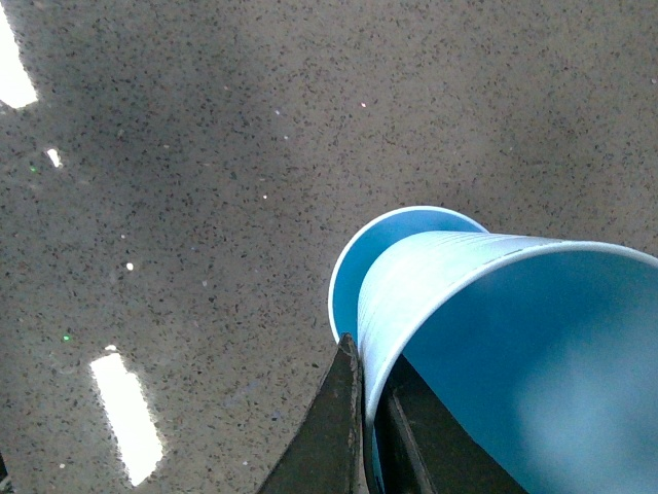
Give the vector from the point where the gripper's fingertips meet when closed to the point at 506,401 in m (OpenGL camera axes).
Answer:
(0.051, -0.028, -0.036)

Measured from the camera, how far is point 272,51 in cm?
24.6

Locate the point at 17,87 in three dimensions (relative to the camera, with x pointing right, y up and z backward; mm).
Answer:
(-178, 94, -232)

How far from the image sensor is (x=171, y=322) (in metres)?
0.229

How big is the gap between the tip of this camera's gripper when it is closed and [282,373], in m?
0.143

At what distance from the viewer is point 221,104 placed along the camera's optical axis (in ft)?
0.790

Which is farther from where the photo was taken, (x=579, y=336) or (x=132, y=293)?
(x=132, y=293)

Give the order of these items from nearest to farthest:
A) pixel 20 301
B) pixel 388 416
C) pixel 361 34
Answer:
pixel 388 416, pixel 20 301, pixel 361 34

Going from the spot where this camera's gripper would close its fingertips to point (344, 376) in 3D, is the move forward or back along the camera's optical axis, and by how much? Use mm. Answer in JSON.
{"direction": "back", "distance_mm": 20}

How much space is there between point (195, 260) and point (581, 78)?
0.869 ft

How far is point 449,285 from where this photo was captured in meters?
0.072

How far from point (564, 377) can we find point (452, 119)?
6.79 inches

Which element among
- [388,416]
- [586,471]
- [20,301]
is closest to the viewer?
[388,416]

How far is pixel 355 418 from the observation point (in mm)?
70

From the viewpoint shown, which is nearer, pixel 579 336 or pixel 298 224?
pixel 579 336

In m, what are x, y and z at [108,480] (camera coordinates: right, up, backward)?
(-0.120, -0.124, -0.220)

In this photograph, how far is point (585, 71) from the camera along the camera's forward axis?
25.9cm

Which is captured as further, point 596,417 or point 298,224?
point 298,224

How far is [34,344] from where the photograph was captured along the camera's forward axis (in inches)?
8.74

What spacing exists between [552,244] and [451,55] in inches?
8.76

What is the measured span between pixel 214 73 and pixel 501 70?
0.177 meters

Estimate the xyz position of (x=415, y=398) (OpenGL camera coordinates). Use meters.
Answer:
(0.016, -0.027, -0.074)

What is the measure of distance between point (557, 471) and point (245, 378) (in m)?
0.161

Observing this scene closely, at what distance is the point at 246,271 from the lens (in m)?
0.234

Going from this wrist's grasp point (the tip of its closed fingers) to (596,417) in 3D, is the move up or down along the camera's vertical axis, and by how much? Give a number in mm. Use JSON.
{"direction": "down", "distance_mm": 24}

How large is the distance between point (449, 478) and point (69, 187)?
0.812 ft

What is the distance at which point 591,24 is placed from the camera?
0.263 meters
